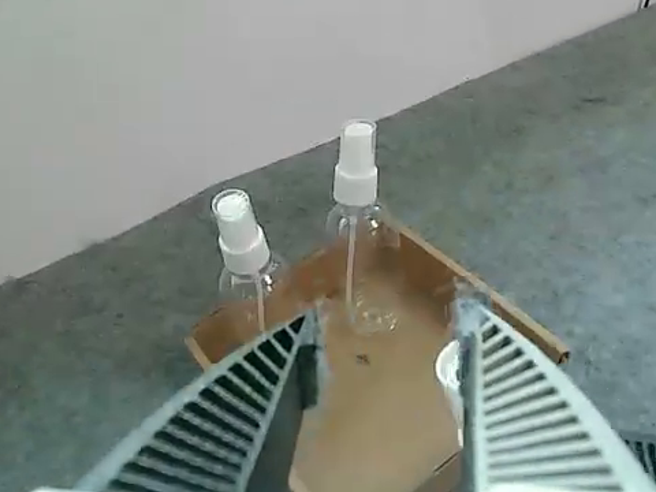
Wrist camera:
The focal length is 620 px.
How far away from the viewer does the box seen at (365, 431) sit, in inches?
around 13.7 inches

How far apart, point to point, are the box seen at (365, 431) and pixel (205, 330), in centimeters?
around 11.1 centimeters

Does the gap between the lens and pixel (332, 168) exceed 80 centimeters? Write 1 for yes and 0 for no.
0

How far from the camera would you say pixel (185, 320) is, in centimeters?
around 43.0 centimeters

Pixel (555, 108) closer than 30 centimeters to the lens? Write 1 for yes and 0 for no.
0

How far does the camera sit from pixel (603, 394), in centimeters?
around 34.2 centimeters

